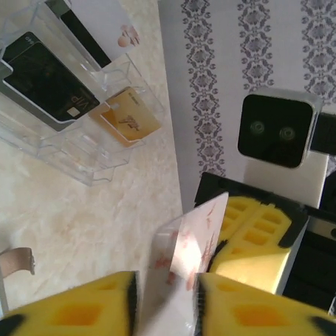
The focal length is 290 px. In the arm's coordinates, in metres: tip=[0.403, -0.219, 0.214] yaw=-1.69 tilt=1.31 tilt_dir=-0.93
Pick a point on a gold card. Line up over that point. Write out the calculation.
Gold card: pixel (129, 113)
Going straight down, the gripper lands at: (167, 285)
Offset right in the picture ≈ 0.172 m (measured parallel to the ground, though from here the point appears left of the landing spot)
Offset up in the picture ≈ 0.168 m
Picture right, in the arm's axes = (cos(yaw), sin(yaw)) = (cos(-1.69), sin(-1.69)) = (-0.119, -0.993)
Picture up, in the arm's axes = (-sin(yaw), cos(yaw)) = (0.993, -0.119)
Move = offset right * picture right + offset up * picture up = 0.172 * (-0.119, -0.993) + 0.168 * (0.993, -0.119) = (0.146, -0.191) m
Target = tip + move = (0.403, -0.219) + (0.146, -0.191) = (0.549, -0.410) m
Distance to move = sqrt(0.146^2 + (-0.191)^2) = 0.240 m
Lined up to begin with (within 0.02 m)? 0.240 >= 0.02, so no
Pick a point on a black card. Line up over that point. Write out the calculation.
Black card: pixel (52, 84)
Going straight down, the gripper lands at: (167, 285)
Offset right in the picture ≈ 0.076 m (measured parallel to the ground, though from here the point appears left of the landing spot)
Offset up in the picture ≈ 0.152 m
Picture right, in the arm's axes = (cos(yaw), sin(yaw)) = (cos(-1.69), sin(-1.69)) = (-0.119, -0.993)
Picture up, in the arm's axes = (-sin(yaw), cos(yaw)) = (0.993, -0.119)
Move = offset right * picture right + offset up * picture up = 0.076 * (-0.119, -0.993) + 0.152 * (0.993, -0.119) = (0.142, -0.094) m
Target = tip + move = (0.403, -0.219) + (0.142, -0.094) = (0.545, -0.313) m
Distance to move = sqrt(0.142^2 + (-0.094)^2) = 0.170 m
Lined up to begin with (within 0.02 m)? 0.170 >= 0.02, so no
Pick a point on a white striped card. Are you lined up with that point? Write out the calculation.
White striped card: pixel (92, 25)
Going straight down, the gripper lands at: (167, 285)
Offset right in the picture ≈ 0.076 m (measured parallel to the ground, though from here the point appears left of the landing spot)
Offset up in the picture ≈ 0.201 m
Picture right, in the arm's axes = (cos(yaw), sin(yaw)) = (cos(-1.69), sin(-1.69)) = (-0.119, -0.993)
Picture up, in the arm's axes = (-sin(yaw), cos(yaw)) = (0.993, -0.119)
Move = offset right * picture right + offset up * picture up = 0.076 * (-0.119, -0.993) + 0.201 * (0.993, -0.119) = (0.191, -0.099) m
Target = tip + move = (0.403, -0.219) + (0.191, -0.099) = (0.594, -0.318) m
Distance to move = sqrt(0.191^2 + (-0.099)^2) = 0.215 m
Lined up (within 0.02 m)? 0.215 >= 0.02, so no
